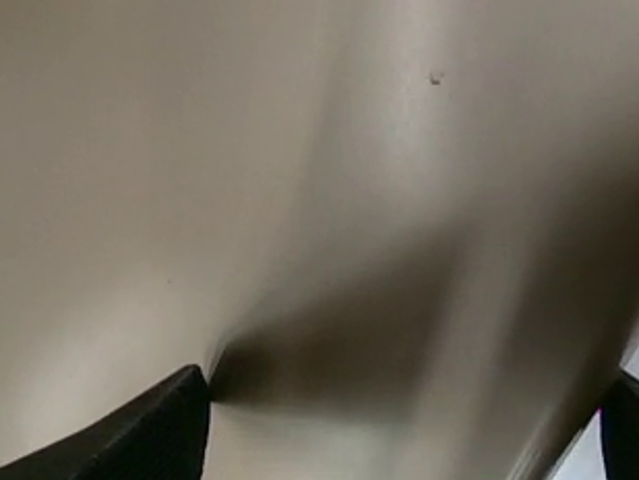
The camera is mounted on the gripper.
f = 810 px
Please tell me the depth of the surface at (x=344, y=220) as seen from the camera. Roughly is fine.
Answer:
I'd estimate 13 cm.
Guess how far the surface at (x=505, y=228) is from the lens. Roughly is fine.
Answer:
That's 11 cm.
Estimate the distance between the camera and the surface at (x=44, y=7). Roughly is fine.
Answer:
Somewhere near 15 cm.
